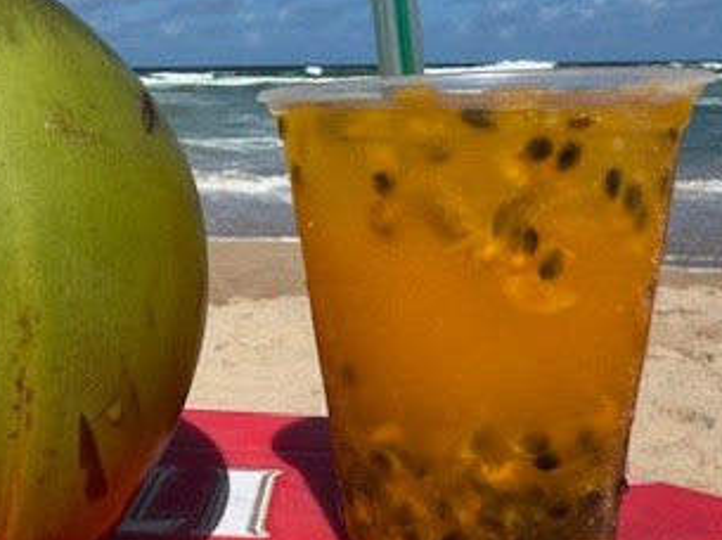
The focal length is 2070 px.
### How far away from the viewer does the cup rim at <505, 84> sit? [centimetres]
About 48.4 centimetres

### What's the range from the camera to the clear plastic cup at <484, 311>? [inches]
About 19.1 inches

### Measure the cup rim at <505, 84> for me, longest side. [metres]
About 0.106 metres

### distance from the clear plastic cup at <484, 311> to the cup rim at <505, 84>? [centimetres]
About 5.3 centimetres

